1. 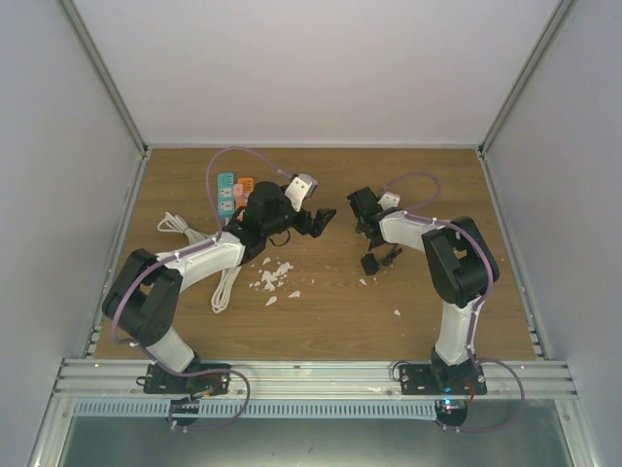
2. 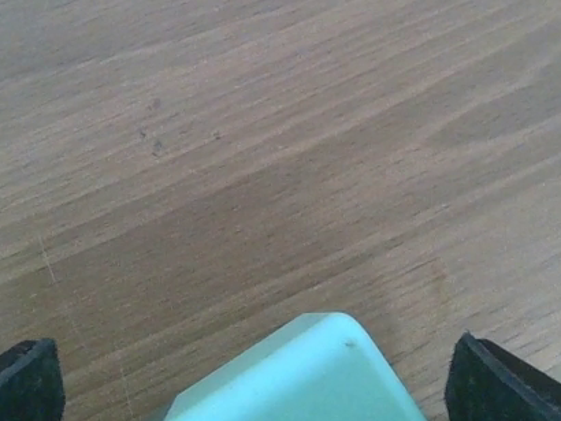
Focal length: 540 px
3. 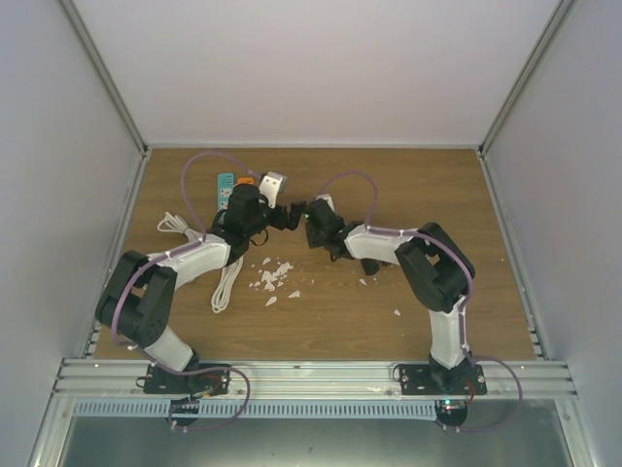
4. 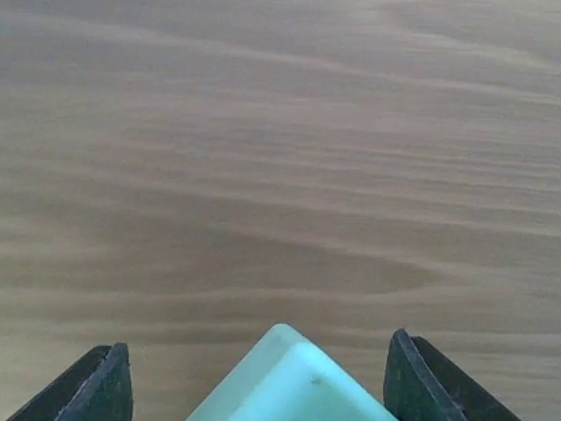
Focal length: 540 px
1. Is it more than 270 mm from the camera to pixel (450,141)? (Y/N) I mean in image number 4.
N.
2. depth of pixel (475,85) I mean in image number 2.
130 mm.
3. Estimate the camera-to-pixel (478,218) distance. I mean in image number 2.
124 mm.
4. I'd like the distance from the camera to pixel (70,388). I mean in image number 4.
76 mm.
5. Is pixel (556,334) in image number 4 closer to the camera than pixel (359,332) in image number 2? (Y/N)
N.
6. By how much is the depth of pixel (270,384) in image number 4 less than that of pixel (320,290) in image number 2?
49 mm.
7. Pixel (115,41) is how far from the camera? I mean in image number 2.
123 mm.
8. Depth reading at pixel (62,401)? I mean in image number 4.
73 mm.
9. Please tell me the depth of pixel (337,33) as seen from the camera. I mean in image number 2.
129 mm.
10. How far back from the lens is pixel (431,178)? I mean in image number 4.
134 mm.
